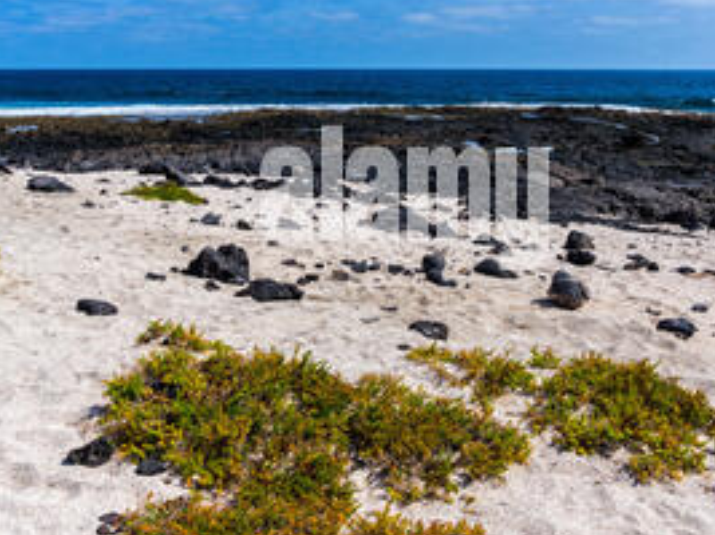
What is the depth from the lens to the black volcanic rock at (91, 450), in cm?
503.9
